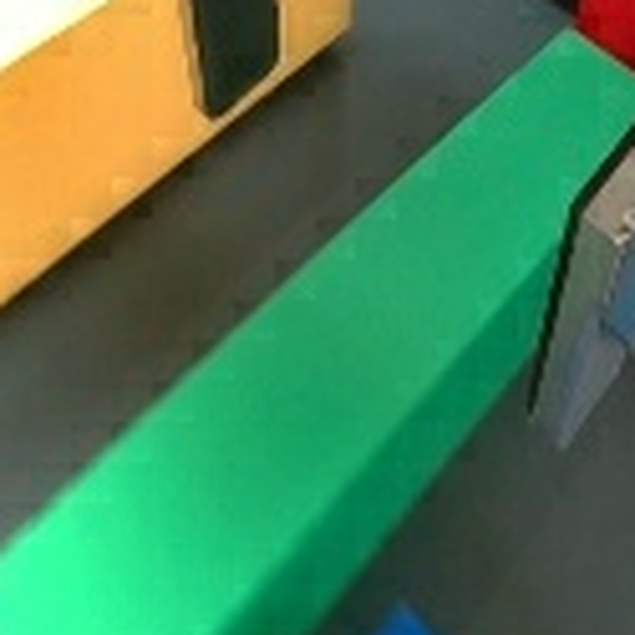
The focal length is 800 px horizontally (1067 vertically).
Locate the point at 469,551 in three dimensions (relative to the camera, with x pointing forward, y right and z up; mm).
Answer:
(187, 37, -42)

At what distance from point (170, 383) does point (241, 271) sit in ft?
0.117

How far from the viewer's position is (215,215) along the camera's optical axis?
0.791 ft

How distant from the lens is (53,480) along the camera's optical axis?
0.192 meters

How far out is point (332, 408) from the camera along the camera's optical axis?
16.2cm

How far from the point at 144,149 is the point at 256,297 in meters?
0.046

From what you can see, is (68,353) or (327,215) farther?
(327,215)

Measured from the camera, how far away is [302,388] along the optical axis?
0.164 m

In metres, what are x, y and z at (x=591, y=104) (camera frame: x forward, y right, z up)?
(0.219, 0.076, 0.044)

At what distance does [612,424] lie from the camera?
0.208 meters

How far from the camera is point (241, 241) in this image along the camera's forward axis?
0.236 meters

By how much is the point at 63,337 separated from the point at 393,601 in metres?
0.103

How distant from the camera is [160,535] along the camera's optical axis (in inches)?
5.72

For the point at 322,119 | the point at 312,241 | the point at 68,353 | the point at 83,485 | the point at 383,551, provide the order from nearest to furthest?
1. the point at 83,485
2. the point at 383,551
3. the point at 68,353
4. the point at 312,241
5. the point at 322,119

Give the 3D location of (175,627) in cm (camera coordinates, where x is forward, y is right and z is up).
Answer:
(13.6, -2.5, -4.0)

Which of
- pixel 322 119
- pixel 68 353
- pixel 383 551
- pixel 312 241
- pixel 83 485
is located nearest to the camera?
pixel 83 485

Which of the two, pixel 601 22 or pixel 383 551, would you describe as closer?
pixel 383 551

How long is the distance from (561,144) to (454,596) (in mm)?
93

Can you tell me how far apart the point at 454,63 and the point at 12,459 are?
18.1cm

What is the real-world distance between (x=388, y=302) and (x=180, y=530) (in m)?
0.061

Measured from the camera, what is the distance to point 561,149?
0.208 metres

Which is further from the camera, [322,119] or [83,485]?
[322,119]

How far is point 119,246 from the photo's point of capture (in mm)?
233
